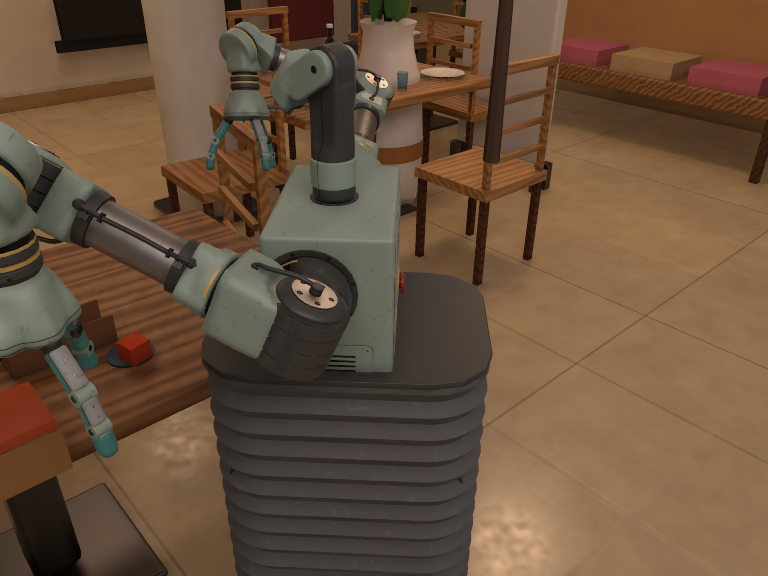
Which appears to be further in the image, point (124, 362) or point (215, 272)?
point (124, 362)

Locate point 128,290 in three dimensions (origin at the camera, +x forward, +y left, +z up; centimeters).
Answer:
(169.1, 65.1, -0.6)

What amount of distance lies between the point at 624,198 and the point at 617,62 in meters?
1.33

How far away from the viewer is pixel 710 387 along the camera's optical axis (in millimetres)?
2563

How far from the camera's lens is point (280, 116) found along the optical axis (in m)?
3.04

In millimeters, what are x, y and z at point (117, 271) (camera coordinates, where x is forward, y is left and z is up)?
(1778, 714, 44)

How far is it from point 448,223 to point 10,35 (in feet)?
14.22

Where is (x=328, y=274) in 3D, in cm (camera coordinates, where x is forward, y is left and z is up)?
(81.1, 6.8, 1.6)

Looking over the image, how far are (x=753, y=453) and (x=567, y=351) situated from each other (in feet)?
2.52

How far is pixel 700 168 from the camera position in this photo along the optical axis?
474.9 centimetres

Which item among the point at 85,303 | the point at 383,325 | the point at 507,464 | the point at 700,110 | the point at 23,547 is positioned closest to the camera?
the point at 383,325

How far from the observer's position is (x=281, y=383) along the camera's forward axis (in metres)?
0.91

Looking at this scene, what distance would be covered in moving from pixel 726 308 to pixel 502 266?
1.05 meters

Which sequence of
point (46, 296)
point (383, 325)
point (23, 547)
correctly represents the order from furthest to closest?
point (23, 547) > point (383, 325) > point (46, 296)

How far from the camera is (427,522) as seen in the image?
1039mm

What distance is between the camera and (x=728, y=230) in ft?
12.56

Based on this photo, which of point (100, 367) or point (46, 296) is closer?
point (46, 296)

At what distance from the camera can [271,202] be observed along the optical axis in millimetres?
4116

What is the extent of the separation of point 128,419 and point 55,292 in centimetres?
78.1

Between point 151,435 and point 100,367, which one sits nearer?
point 100,367

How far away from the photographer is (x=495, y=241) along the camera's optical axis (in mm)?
3668

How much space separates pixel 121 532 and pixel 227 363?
1265 millimetres

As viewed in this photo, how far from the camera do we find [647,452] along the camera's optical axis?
225.1 cm
